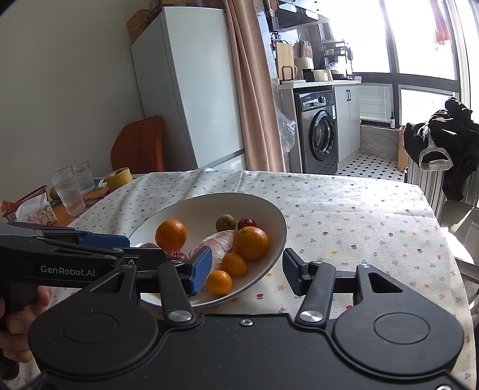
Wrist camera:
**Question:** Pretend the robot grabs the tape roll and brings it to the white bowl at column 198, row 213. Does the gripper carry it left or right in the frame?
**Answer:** Right.

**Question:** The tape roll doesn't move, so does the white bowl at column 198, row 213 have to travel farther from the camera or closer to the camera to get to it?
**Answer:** Farther.

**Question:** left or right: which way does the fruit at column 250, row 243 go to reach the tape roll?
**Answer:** Left.

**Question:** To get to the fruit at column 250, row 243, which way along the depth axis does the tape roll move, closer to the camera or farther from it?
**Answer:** Closer.

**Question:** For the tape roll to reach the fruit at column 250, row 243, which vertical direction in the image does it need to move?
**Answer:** Down.

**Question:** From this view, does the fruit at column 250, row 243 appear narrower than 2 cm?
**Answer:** No.

